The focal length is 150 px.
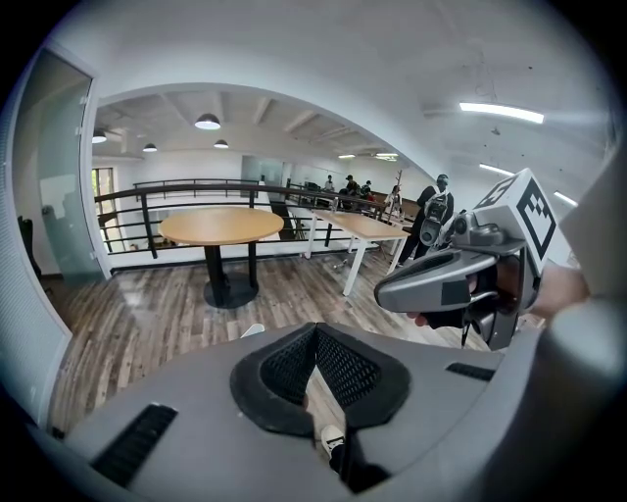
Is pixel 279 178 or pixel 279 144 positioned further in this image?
pixel 279 178

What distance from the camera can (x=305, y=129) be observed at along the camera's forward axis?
17.470ft

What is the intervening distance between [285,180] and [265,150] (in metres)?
1.800

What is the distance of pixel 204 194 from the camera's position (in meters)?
5.787

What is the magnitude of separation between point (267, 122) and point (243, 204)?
5853mm

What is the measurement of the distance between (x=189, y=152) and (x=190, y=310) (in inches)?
283.14

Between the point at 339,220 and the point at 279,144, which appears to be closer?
the point at 339,220

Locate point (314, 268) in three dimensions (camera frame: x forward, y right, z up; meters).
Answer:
(2.081, 0.003, -0.248)

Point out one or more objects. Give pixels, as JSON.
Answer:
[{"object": "white shoe", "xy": [332, 439]}]

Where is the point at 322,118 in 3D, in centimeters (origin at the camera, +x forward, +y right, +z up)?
(421.1, 28.3, 469.3)

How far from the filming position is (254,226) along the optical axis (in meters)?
1.021

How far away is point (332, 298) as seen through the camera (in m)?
1.572

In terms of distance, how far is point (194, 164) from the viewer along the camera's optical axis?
188.21 inches

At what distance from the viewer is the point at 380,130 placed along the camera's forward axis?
202.8 cm

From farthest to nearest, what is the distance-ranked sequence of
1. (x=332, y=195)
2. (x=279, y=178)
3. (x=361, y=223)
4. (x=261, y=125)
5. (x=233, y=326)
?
(x=279, y=178) → (x=261, y=125) → (x=332, y=195) → (x=361, y=223) → (x=233, y=326)

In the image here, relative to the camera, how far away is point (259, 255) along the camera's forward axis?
2000mm

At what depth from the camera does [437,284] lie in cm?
9.4

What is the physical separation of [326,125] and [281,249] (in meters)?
5.485
